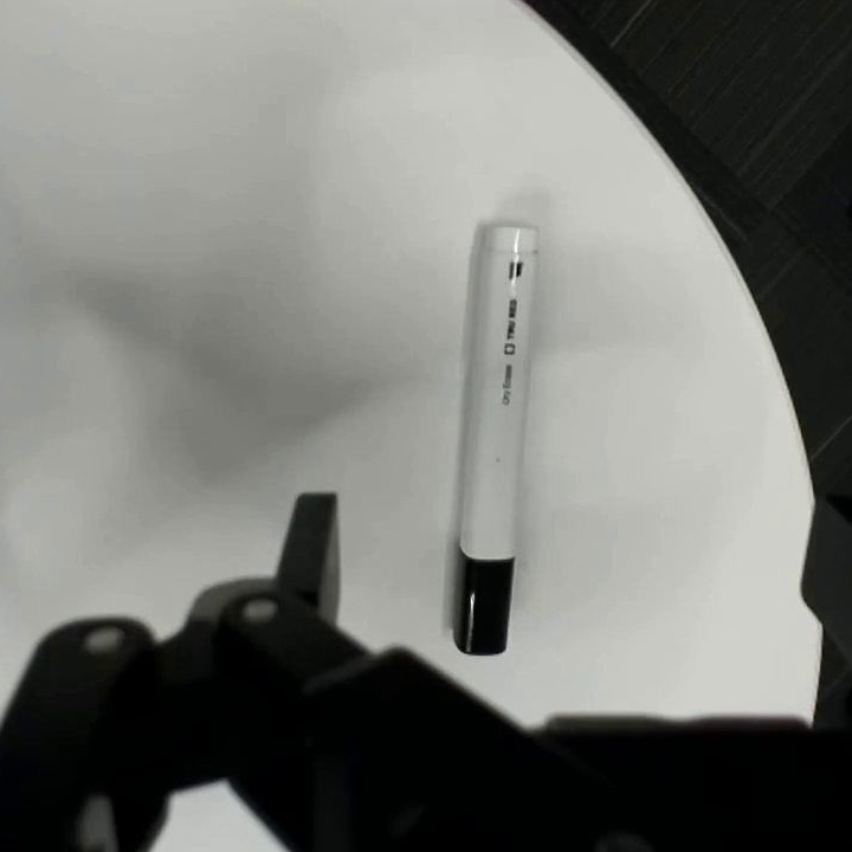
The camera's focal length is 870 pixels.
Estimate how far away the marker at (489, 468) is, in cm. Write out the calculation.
True size ≈ 13.4 cm
Edges: (477, 653), (507, 227)
Size in pixels = √((507 − 477)² + (653 − 227)²) = 427 px
Depth = focal length × true size ÷ size in pixels = 870 × 13.4 ÷ 427 = 27.3 cm
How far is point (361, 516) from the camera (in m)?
0.284
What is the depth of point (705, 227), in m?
0.266
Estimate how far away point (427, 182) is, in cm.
25.4
